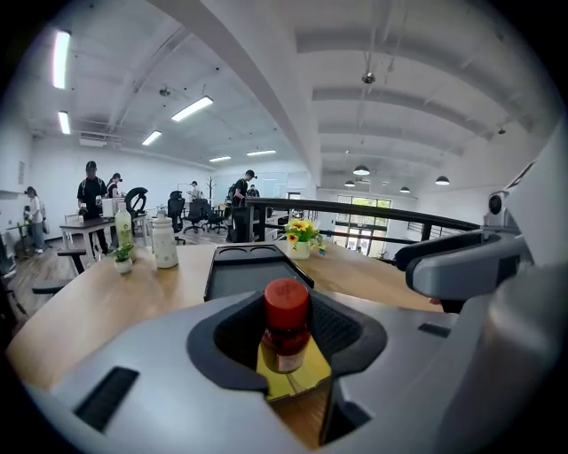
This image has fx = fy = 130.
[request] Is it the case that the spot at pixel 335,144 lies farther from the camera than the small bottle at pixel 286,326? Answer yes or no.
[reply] yes
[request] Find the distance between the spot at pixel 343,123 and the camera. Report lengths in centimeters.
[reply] 339.3 cm
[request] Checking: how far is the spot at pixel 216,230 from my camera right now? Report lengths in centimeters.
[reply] 401.1 cm
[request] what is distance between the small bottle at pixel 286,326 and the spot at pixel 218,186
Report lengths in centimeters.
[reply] 630.1 cm
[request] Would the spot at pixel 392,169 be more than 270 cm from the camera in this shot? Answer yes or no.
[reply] yes
